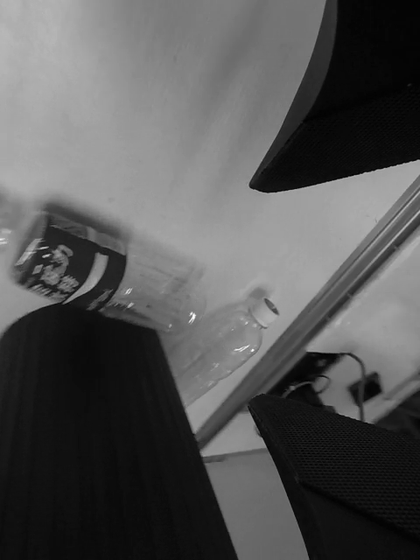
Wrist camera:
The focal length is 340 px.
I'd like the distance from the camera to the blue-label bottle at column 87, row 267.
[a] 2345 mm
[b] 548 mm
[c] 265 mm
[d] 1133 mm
c

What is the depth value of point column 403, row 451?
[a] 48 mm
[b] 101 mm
b

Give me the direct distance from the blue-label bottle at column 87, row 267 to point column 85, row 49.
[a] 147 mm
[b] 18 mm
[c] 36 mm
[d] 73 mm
a

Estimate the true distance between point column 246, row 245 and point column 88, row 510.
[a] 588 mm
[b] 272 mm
b

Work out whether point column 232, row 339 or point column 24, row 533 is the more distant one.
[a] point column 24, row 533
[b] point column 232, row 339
b

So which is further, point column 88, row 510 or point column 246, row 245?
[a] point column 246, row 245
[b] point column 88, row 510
a

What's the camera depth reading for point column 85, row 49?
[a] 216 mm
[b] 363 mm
a

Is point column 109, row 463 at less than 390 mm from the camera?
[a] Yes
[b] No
a

